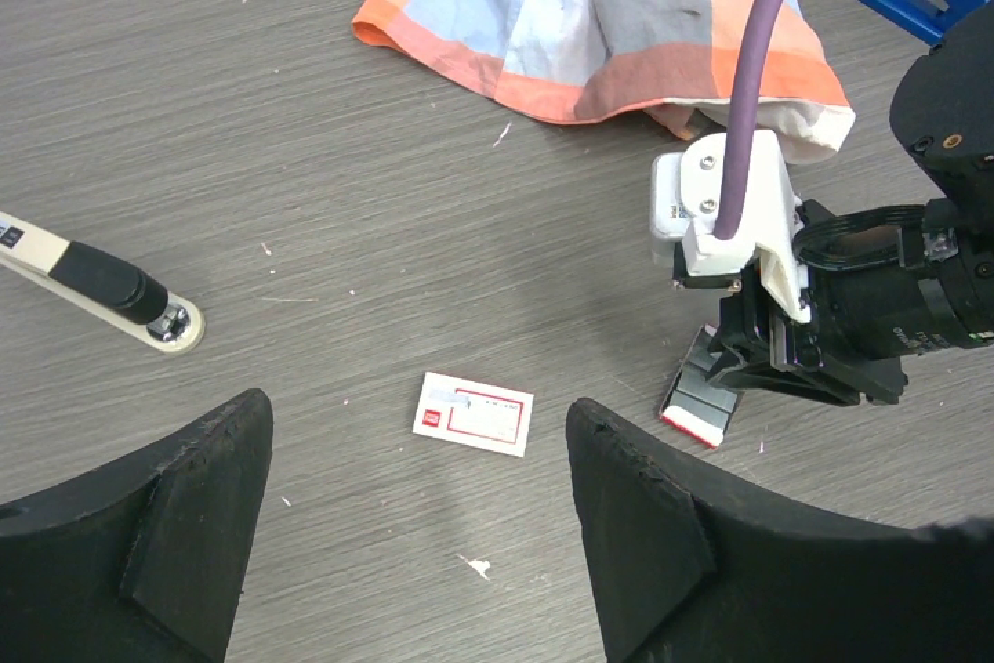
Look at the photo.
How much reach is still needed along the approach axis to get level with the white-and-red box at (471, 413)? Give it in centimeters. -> About 11.4 centimeters.
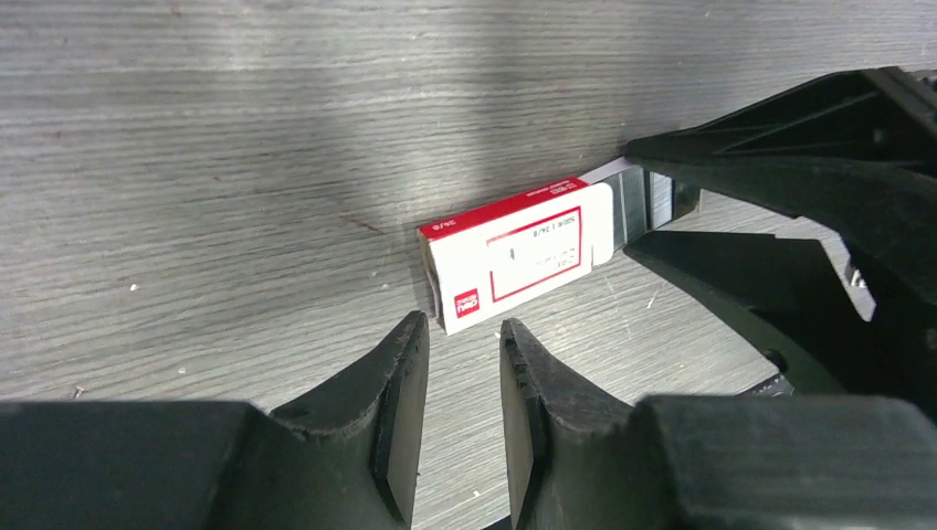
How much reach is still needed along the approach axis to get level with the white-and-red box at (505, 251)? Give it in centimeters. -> About 3.2 centimeters.
